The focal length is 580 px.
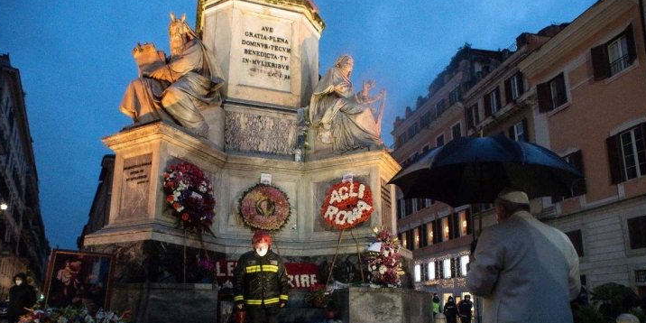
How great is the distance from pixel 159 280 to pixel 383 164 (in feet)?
15.2

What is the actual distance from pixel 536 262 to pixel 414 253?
4398cm

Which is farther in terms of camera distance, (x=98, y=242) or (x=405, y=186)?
(x=98, y=242)

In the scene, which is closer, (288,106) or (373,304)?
(373,304)

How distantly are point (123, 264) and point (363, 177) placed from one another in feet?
14.9

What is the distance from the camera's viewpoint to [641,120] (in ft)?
73.6

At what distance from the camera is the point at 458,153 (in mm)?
5390

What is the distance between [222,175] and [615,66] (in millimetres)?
20170

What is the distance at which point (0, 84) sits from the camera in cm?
4418

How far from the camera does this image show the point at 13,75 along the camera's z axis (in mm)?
49333

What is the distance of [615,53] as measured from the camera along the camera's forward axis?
24.8 m

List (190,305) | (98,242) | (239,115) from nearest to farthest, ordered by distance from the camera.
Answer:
(190,305) → (98,242) → (239,115)

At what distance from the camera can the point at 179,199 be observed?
31.2ft

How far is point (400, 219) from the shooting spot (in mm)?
49344

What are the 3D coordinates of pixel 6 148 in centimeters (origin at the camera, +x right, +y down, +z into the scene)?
(-2586, -107, 4748)

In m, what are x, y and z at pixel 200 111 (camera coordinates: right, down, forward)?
(-2.39, -0.98, 11.36)

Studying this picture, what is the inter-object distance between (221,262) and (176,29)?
4889mm

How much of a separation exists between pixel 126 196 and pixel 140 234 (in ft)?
3.61

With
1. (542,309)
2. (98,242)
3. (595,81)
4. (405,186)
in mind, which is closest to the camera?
(542,309)

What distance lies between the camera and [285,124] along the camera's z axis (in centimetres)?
1203

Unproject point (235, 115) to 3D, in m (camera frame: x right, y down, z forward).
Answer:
(-1.78, -0.92, 11.75)

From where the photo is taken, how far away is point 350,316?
8617 mm

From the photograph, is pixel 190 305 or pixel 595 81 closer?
pixel 190 305
